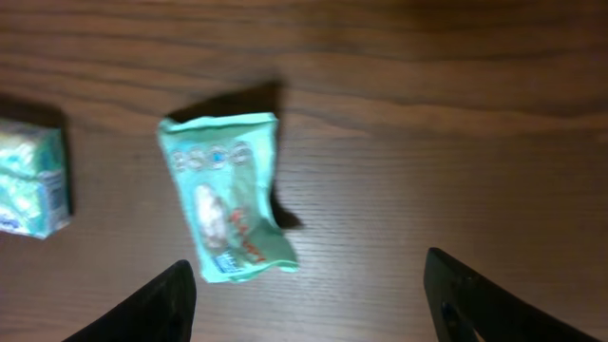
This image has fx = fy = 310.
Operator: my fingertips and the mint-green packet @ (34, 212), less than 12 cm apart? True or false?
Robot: False.
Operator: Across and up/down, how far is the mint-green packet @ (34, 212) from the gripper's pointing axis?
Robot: 18.0 cm to the left, 4.0 cm down.
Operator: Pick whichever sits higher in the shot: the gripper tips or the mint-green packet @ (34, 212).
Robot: The mint-green packet @ (34, 212).
